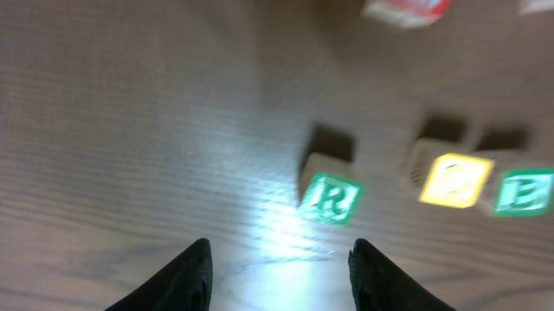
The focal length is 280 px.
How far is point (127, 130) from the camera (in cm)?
17.8
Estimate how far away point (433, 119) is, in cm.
17.5
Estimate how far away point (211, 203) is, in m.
0.196
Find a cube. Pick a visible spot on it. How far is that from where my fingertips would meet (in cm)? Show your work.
Where the fingertips would meet: at (276, 255), depth ≈ 9.5 cm
Cube: at (331, 191), depth ≈ 15.9 cm
Ahead = object depth - fingertip depth = 15.9 - 9.5 = 6.4 cm
Right of the fingertips ≈ 3.1 cm
Down from the fingertips ≈ -1.4 cm
Distance = √(ahead² + right² + down²) = √(6.4² + 3.1² + (-1.4)²) = 7.2 cm
